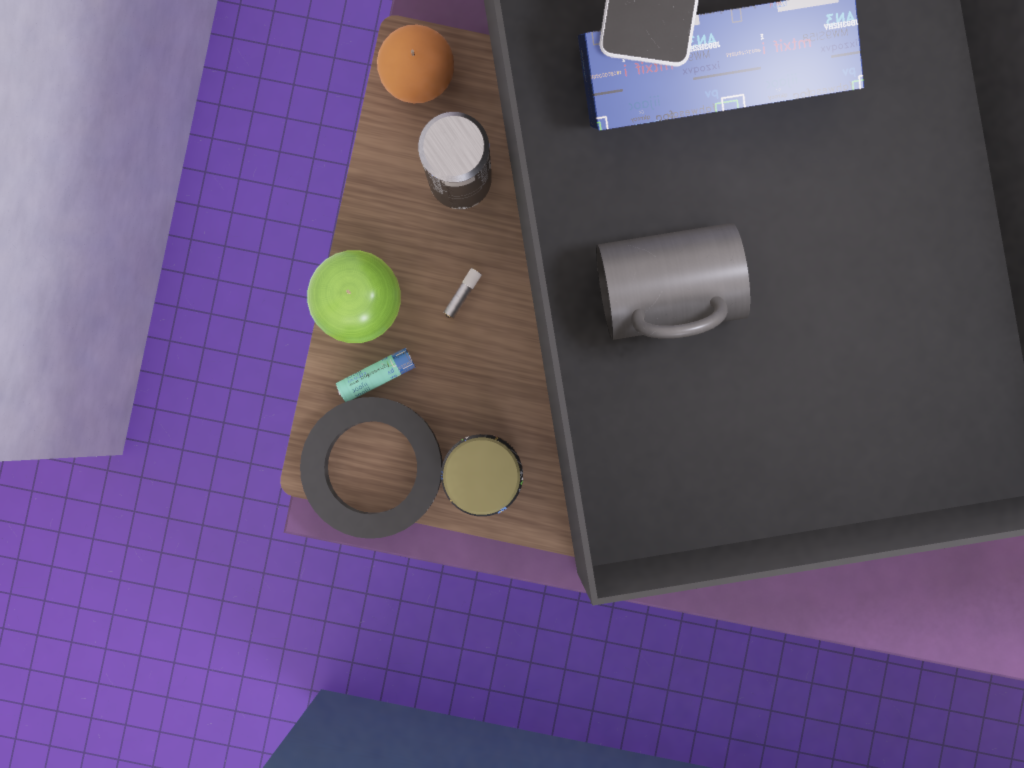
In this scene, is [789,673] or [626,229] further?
[789,673]

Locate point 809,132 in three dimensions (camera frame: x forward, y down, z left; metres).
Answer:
(1.174, -0.211, -0.250)

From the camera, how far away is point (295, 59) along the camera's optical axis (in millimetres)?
1875

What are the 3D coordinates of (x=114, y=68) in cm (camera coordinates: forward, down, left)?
(152.0, -34.3, 43.2)

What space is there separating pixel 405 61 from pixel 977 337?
0.525m

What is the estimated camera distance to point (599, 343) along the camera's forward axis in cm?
116.8

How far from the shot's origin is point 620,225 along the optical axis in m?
1.171

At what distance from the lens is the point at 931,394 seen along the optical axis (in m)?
1.166

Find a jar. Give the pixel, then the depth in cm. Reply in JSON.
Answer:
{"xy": [482, 475], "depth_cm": 105.3}

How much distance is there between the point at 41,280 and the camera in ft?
4.682

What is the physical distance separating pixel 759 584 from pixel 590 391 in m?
0.213

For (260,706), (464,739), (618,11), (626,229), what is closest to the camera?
(618,11)

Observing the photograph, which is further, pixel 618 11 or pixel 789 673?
pixel 789 673

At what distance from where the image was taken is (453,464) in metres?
1.053

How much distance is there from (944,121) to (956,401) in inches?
9.26

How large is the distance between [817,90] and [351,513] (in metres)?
0.505

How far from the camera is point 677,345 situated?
1168 mm

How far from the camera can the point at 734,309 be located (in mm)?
1107
